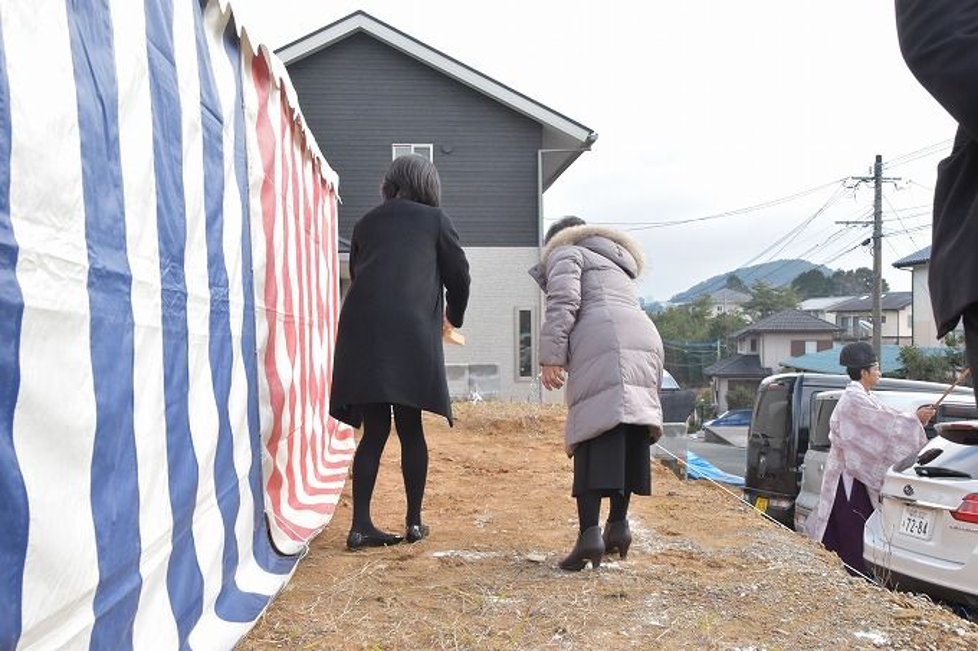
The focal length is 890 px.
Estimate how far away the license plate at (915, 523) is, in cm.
515.6
